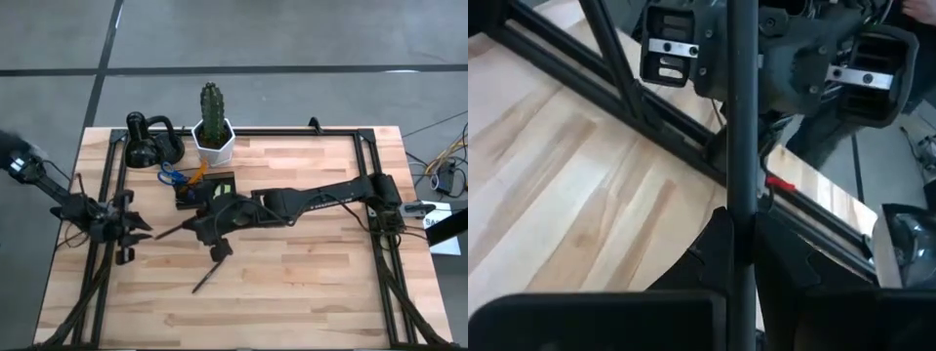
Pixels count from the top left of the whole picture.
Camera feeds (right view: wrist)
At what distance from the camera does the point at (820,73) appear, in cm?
19 cm.
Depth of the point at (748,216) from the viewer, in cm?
10 cm.
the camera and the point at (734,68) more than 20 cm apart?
No.
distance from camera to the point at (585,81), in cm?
44 cm.
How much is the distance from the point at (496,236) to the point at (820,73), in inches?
12 in.
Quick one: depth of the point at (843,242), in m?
0.55 m.
